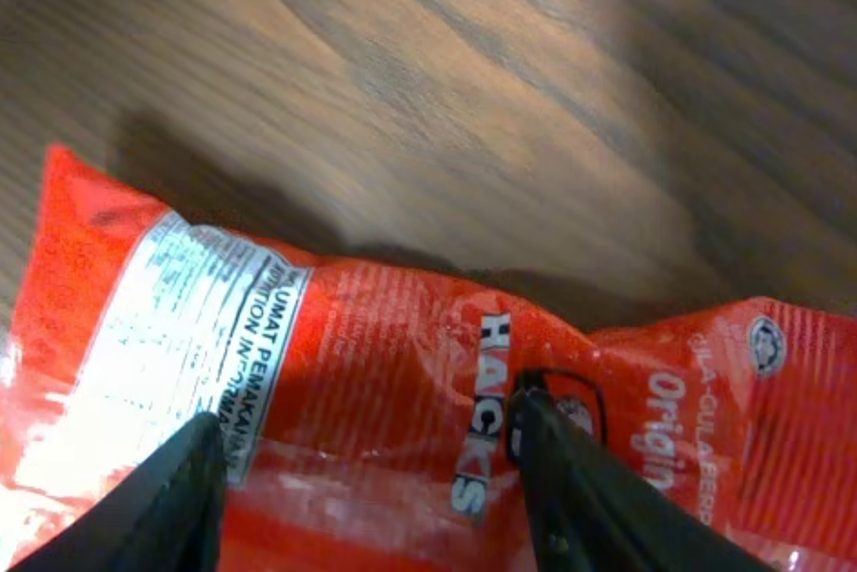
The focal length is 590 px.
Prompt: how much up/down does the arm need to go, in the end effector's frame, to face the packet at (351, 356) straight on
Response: Up 0.6 in

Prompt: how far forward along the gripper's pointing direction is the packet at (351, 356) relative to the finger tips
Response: 0.3 in

